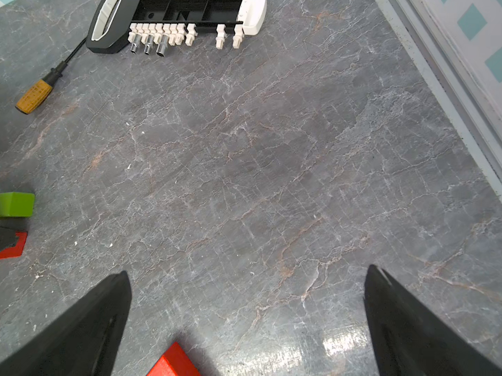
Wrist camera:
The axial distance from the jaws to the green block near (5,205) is 18.5 centimetres.
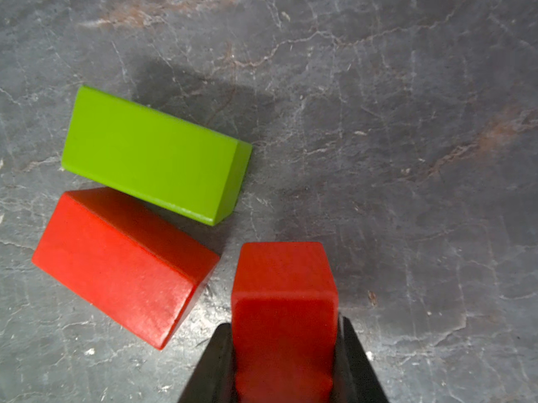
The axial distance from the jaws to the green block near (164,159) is 3.0 centimetres.
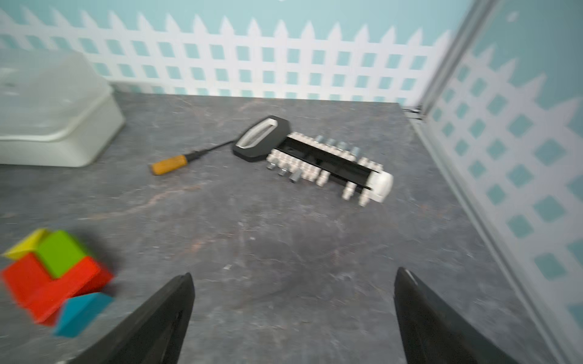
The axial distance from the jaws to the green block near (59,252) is 11.9 centimetres.
